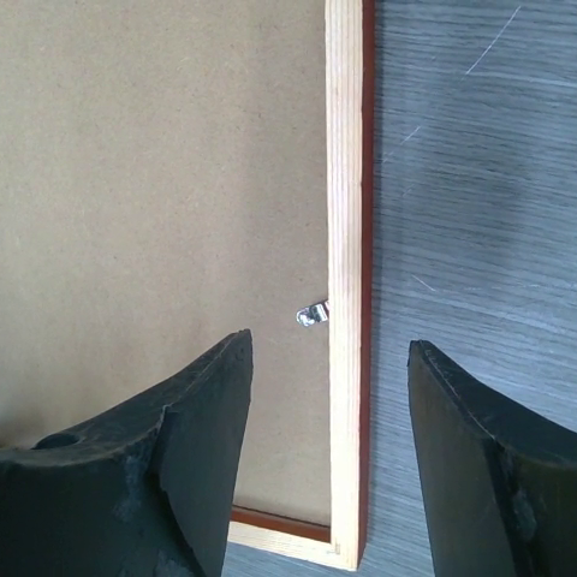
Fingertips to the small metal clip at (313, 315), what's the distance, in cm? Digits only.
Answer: 9.0
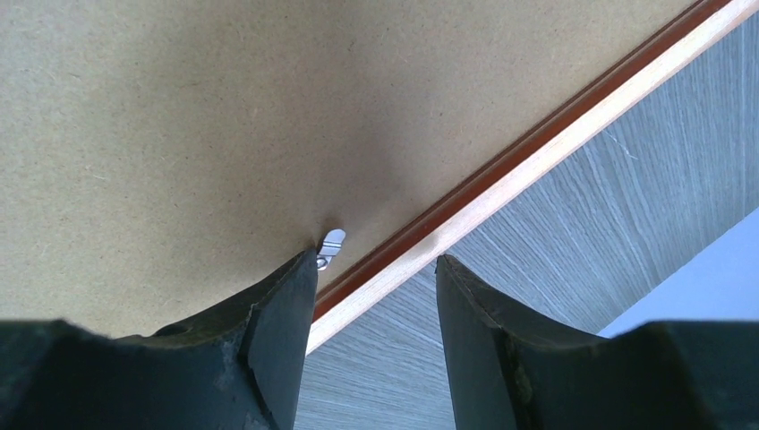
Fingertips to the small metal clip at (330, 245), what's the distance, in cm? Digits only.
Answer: 2.1
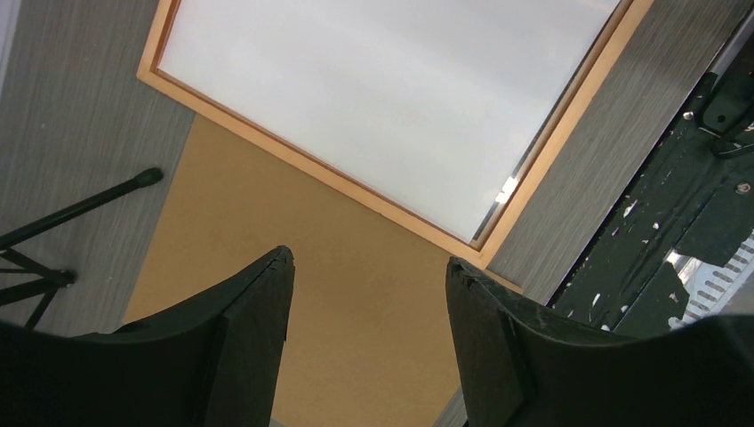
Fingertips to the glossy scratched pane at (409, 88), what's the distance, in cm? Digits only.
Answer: 27.5
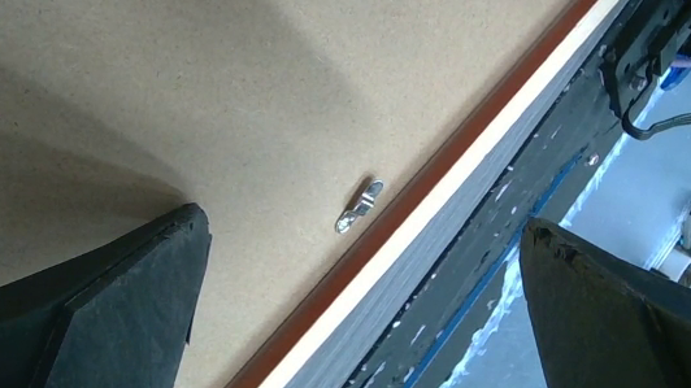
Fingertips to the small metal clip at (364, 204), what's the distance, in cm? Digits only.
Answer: 5.0
